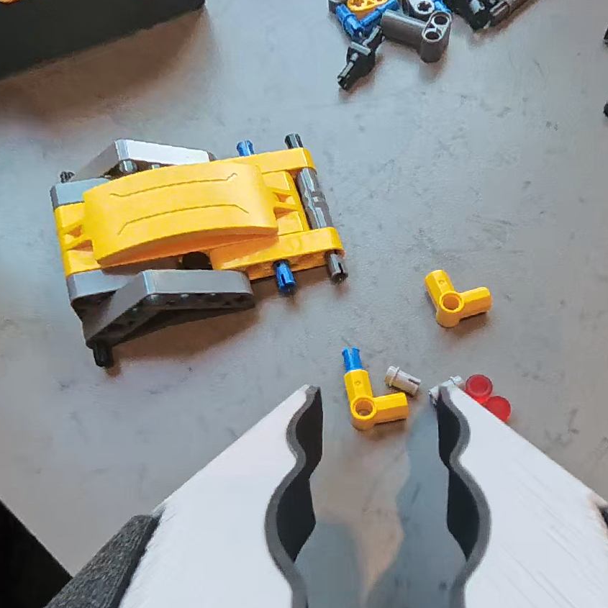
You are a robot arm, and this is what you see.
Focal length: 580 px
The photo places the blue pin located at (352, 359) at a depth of 7 inches.
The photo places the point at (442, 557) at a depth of 5 inches.
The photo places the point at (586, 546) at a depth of 3 inches.
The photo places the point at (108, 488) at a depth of 6 inches.
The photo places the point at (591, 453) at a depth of 6 inches.
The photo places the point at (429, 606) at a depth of 5 inches.
